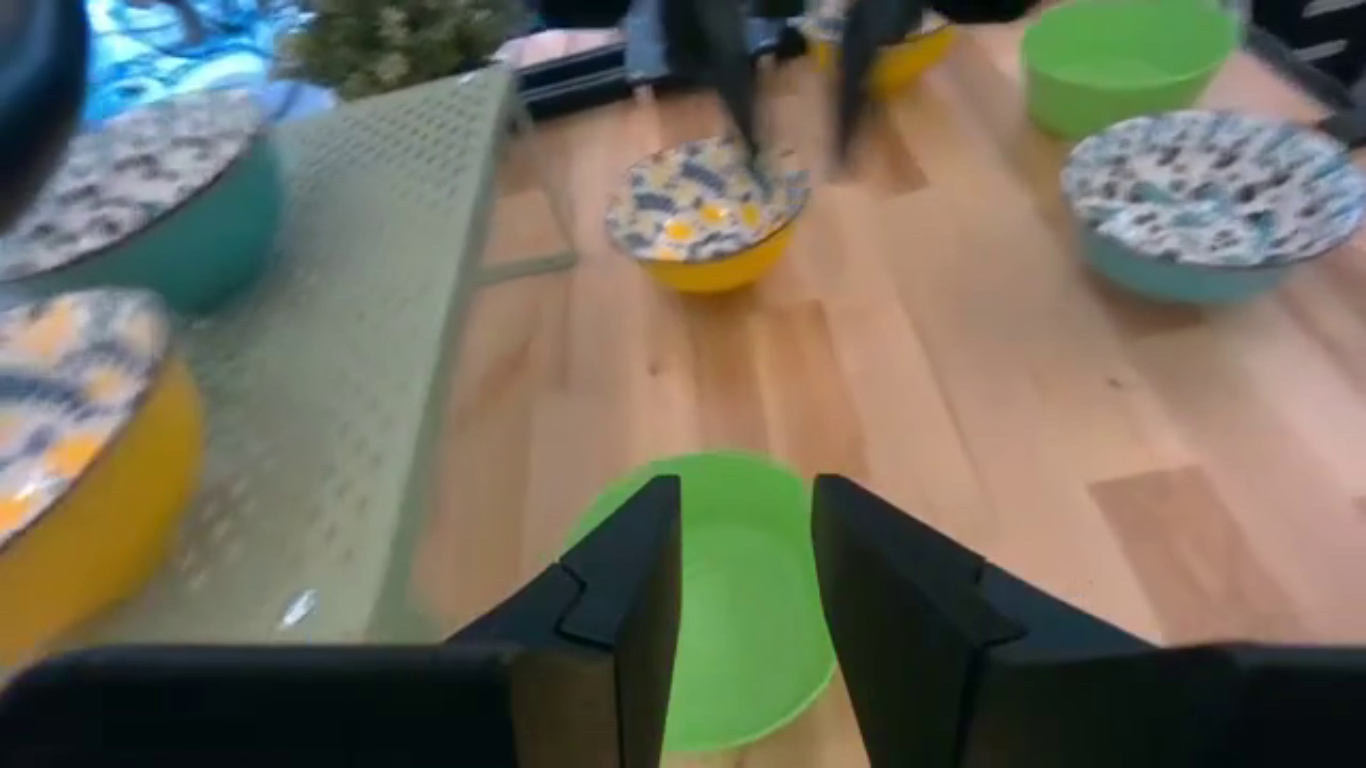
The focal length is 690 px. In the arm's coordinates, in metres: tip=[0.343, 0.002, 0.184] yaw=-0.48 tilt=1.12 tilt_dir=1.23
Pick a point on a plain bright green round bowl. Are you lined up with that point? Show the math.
Plain bright green round bowl: pixel (756, 651)
Where the gripper would land if lowered vertically: below the image
Offset right in the image ≈ -0.034 m
Offset up in the image ≈ 0.054 m
Image right, in the arm's axes = (cos(yaw), sin(yaw)) = (cos(-0.48), sin(-0.48)) = (0.887, -0.462)
Image up, in the arm's axes = (-sin(yaw), cos(yaw)) = (0.462, 0.887)
Move = offset right · image right + offset up · image up = -0.034 · (0.887, -0.462) + 0.054 · (0.462, 0.887) = (-0.005, 0.064) m
New position = tip + move = (0.343, 0.002) + (-0.005, 0.064) = (0.338, 0.066) m
Length of the move = √((-0.005)² + 0.064²) = 0.064 m
Lined up (within 0.02 m)? 0.064 ≥ 0.02, so no
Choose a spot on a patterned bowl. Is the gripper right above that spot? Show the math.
Patterned bowl: pixel (1217, 195)
Where the gripper would land if lowered vertically: below the image
Offset right in the image ≈ 0.230 m
Offset up in the image ≈ 0.258 m
Image right, in the arm's axes = (cos(yaw), sin(yaw)) = (cos(-0.48), sin(-0.48)) = (0.887, -0.462)
Image up, in the arm's axes = (-sin(yaw), cos(yaw)) = (0.462, 0.887)
Move = offset right · image right + offset up · image up = 0.230 · (0.887, -0.462) + 0.258 · (0.462, 0.887) = (0.323, 0.123) m
New position = tip + move = (0.343, 0.002) + (0.323, 0.123) = (0.666, 0.125) m
Length of the move = √(0.323² + 0.123²) = 0.346 m
Lined up (within 0.02 m)? 0.346 ≥ 0.02, so no
